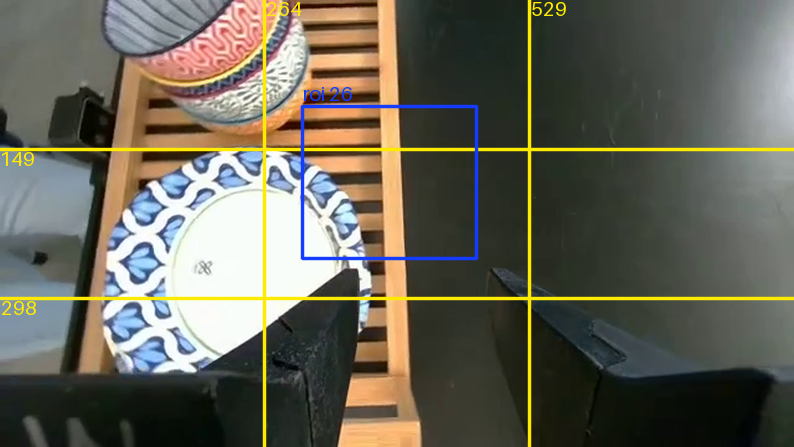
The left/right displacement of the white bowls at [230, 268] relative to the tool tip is 14.1 cm left.
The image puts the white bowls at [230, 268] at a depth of 31.3 cm.
